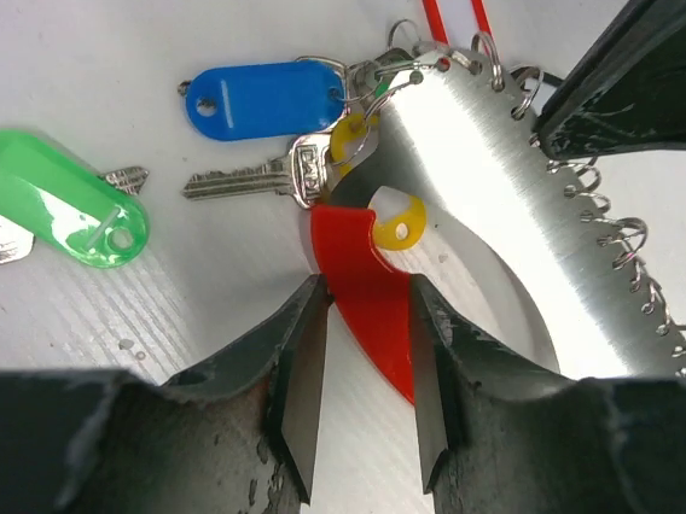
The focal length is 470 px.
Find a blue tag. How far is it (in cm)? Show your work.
Position in the image: (291, 98)
Endpoints: (186, 107), (343, 94)
Size in the image = sqrt((343 - 186)**2 + (107 - 94)**2) = 158 px
True size ~ 4.8 cm
Depth = focal length * true size / size in the image = 470 * 4.8 / 158 = 14.3 cm
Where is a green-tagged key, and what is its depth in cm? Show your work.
Position in the image: (32, 182)
Endpoints: (35, 235), (76, 164)
Size in the image = sqrt((76 - 35)**2 + (235 - 164)**2) = 82 px
True size ~ 2.1 cm
Depth = focal length * true size / size in the image = 470 * 2.1 / 82 = 12.0 cm
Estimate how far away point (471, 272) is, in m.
0.17
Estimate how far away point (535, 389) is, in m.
0.07
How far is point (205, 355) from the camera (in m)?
0.14
